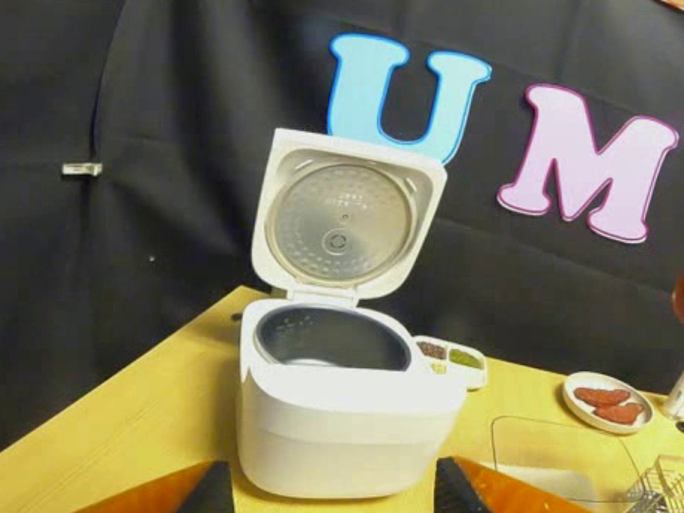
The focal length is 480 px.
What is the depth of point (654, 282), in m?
0.906
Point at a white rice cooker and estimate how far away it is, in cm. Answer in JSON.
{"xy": [350, 400], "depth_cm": 42.1}
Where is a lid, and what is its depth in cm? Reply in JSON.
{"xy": [350, 191], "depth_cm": 62.6}
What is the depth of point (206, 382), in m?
0.669
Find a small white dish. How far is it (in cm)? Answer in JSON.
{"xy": [575, 381], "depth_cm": 85.4}
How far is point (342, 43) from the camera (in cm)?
90.4
